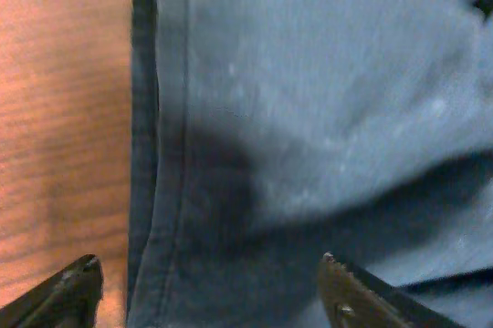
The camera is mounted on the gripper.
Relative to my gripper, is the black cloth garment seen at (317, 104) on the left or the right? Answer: Looks like right.
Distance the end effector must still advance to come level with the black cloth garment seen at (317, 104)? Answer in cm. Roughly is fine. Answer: 7 cm forward.
